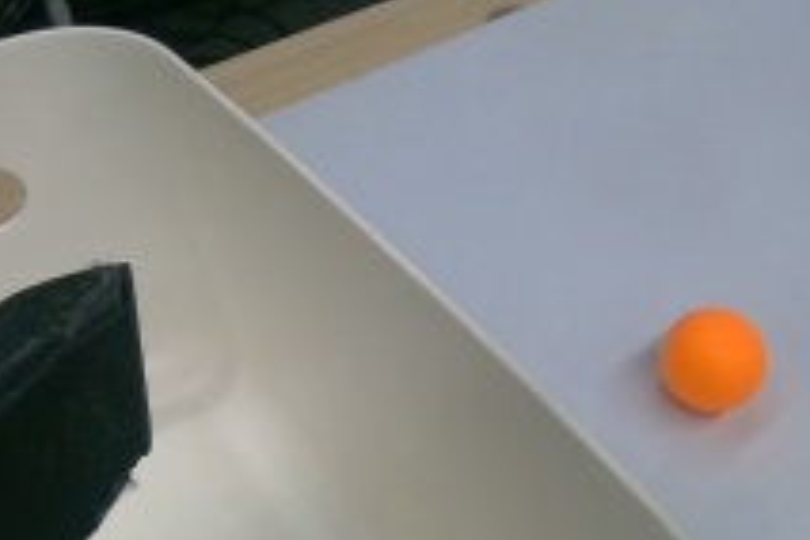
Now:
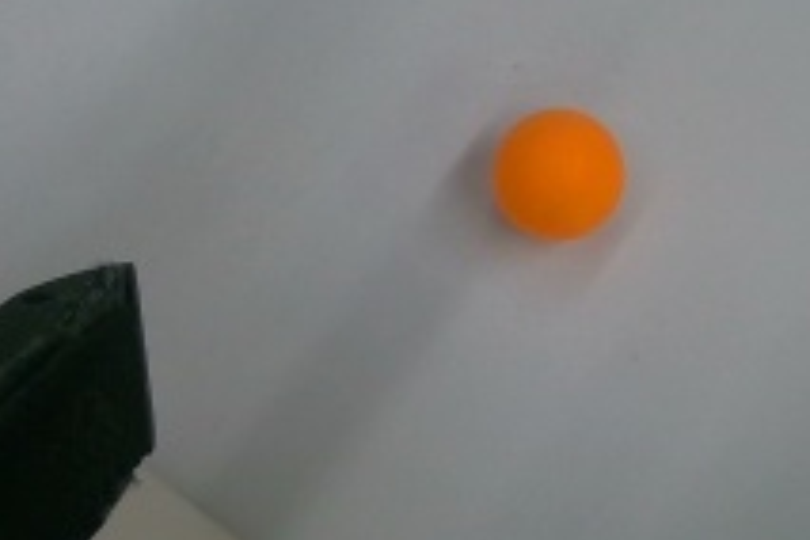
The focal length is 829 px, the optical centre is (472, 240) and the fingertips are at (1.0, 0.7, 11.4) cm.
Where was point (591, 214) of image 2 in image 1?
[738, 387]
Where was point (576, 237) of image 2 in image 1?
[726, 411]
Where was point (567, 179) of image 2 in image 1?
[717, 354]
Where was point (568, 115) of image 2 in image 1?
[722, 313]
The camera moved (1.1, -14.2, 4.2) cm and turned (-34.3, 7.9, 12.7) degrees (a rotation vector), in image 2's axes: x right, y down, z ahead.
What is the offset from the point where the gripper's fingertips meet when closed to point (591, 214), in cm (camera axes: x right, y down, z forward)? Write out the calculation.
Match in image 1: (738, 387)
Lens distortion: small
Without the rotation = (738, 387) rotated by (34.3, -7.9, -12.7) degrees = (602, -182)
Disparity in y = -182 - 214 = -396 px
Pixels from centre = -182 - 240 = -422 px
Depth = (focal length * move down - pixels from centre * move ahead) / disparity = (829 * (-14.2) - (-422) * 4.2) / (-396) = (-11771.8 - (-1772.4)) / (-396) = -9999.4 / (-396) = 25.3 cm
Right of the camera = (x - centre x) * depth / focal length = (591 - 472) * 25.3 / 829 = 3.6 cm
Down from the camera = (y - centre y) * depth / focal length = (214 - 240) * 25.3 / 829 = -0.8 cm
Offset = (right, down, depth) - fingertips = (3.6, -0.8, 25.3) - (1.0, 0.7, 11.4) = (2.6, -1.5, 13.9) cm
Is that point where the fingertips would close? no
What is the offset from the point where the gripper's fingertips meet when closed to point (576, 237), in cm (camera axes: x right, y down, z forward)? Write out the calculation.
Match in image 1: (726, 411)
Lens distortion: small
Without the rotation = (726, 411) rotated by (34.3, -7.9, -12.7) degrees = (592, -152)
Disparity in y = -152 - 237 = -389 px
Pixels from centre = -152 - 240 = -392 px
Depth = (focal length * move down - pixels from centre * move ahead) / disparity = (829 * (-14.2) - (-392) * 4.2) / (-389) = (-11771.8 - (-1646.4)) / (-389) = -10125.4 / (-389) = 26.0 cm
Right of the camera = (x - centre x) * depth / focal length = (576 - 472) * 26.0 / 829 = 3.3 cm
Down from the camera = (y - centre y) * depth / focal length = (237 - 240) * 26.0 / 829 = -0.1 cm
Offset = (right, down, depth) - fingertips = (3.3, -0.1, 26.0) - (1.0, 0.7, 11.4) = (2.3, -0.8, 14.6) cm
Is that point where the fingertips would close? no
